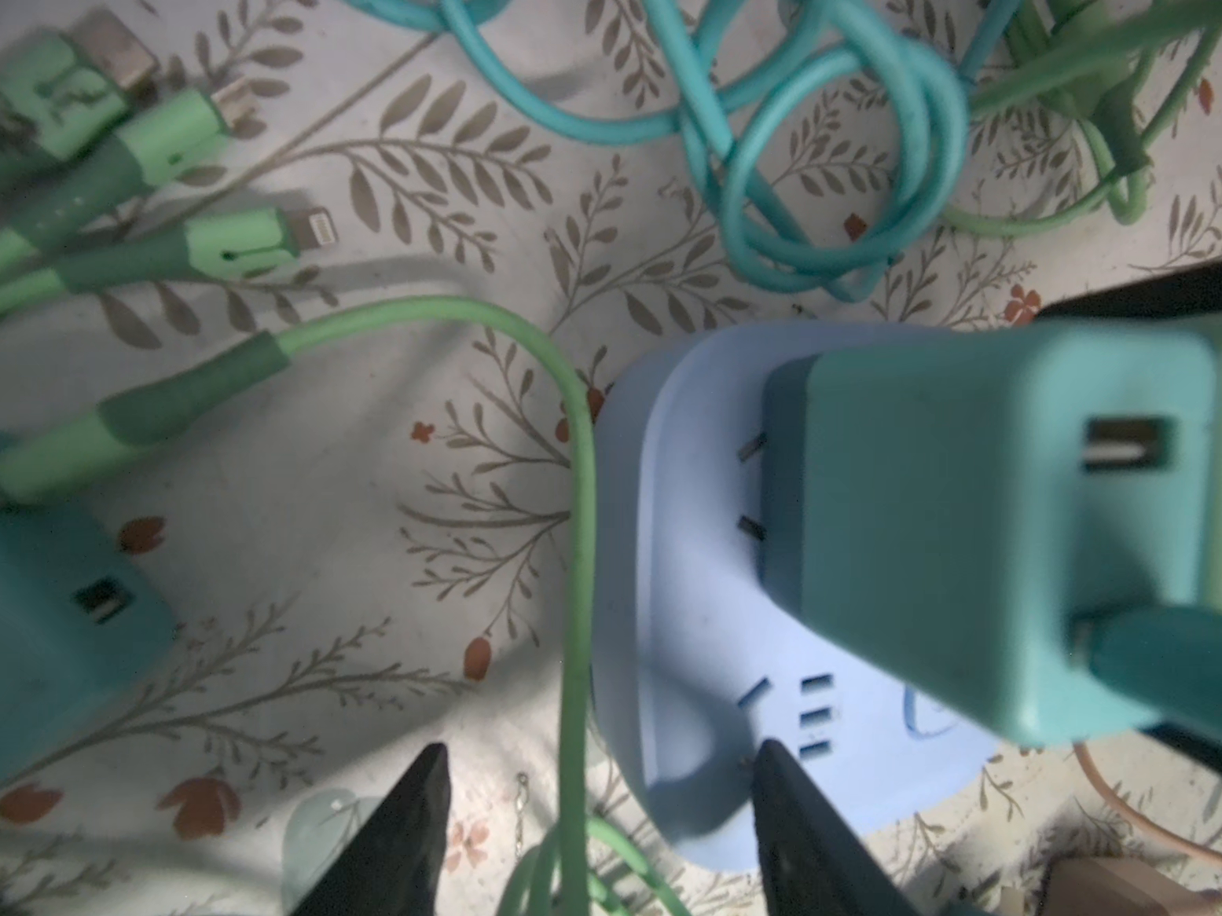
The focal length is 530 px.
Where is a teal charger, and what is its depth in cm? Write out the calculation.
Location: (988, 473)
Opposite edges: (983, 724), (992, 332)
Apparent size = sqrt((992 - 983)**2 + (724 - 332)**2) = 392 px
Actual size ~ 3.7 cm
Distance = focal length * actual size / apparent size = 530 * 3.7 / 392 = 5.0 cm
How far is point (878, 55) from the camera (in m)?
0.066
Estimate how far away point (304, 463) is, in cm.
9.6
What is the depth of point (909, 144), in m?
0.074
